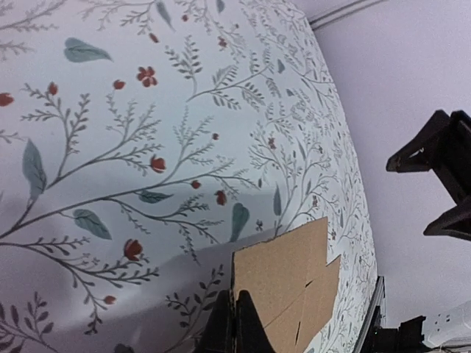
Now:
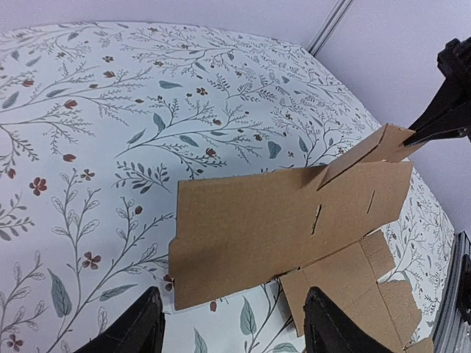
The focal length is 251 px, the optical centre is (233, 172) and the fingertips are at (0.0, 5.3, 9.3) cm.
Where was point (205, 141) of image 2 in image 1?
[127, 221]
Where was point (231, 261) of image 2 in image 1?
out of view
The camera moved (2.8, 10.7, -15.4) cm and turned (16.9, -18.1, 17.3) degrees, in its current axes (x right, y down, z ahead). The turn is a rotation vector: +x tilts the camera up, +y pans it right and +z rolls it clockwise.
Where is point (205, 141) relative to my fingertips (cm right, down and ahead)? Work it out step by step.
Match in image 1: (127, 221)
Lens distortion: small
Corrected for the turn = (127, 221) rotated by (-16.9, 18.1, -17.3) degrees = (235, 318)
Parallax in y = 318 - 141 = 177 px
Pixels from centre = 318 - 172 = 146 px
Depth = (focal length * move down - pixels from centre * move ahead) / parallax = (251 * 10.7 - 146 * (-15.4)) / 177 = (2685.7 - (-2248.4)) / 177 = 4934.1 / 177 = 27.9 cm
Right of the camera = (x - centre x) * depth / focal length = (205 - 233) * 27.9 / 251 = -3.1 cm
Down from the camera = (y - centre y) * depth / focal length = (141 - 172) * 27.9 / 251 = -3.4 cm
From the fingertips = (right, down, depth) - fingertips = (-3.1, -3.4, 27.9) - (0.0, 5.3, 9.3) = (-3.1, -8.7, 18.6) cm
Between the fingers? no
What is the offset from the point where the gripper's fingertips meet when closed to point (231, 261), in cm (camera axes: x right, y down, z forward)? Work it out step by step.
Match in image 1: out of view, so can't triangulate
Estimated depth ~ 16.4 cm
Right of the camera ~ -0.1 cm
Down from the camera ~ 6.1 cm
From the fingertips = (right, down, depth) - fingertips = (-0.1, 6.1, 16.4) - (0.0, 5.3, 9.3) = (-0.1, 0.8, 7.1) cm
Between the fingers? no
